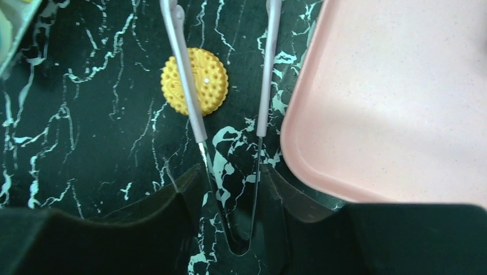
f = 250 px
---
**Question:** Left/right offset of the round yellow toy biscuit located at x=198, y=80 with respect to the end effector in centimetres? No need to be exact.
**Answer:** Left: 2 centimetres.

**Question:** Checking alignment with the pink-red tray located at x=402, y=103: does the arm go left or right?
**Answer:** Right.

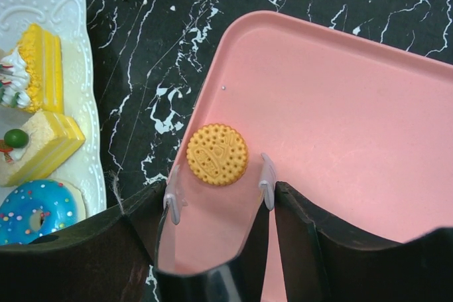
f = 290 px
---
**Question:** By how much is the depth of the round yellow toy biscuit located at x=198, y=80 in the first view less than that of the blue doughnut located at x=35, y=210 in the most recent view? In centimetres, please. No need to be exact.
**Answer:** 5 centimetres.

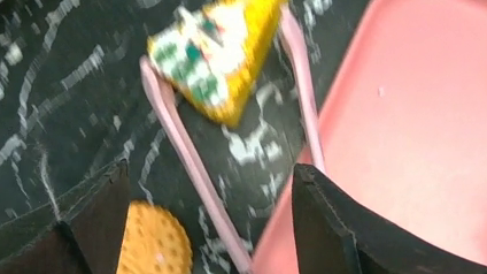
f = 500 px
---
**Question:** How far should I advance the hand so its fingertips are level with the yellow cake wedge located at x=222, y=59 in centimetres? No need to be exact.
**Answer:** 7 centimetres.

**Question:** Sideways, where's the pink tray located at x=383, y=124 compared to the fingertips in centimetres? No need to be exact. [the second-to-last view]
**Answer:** Right: 12 centimetres.

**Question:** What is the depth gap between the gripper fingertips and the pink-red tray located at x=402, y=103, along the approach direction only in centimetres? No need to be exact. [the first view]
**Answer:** 3 centimetres.

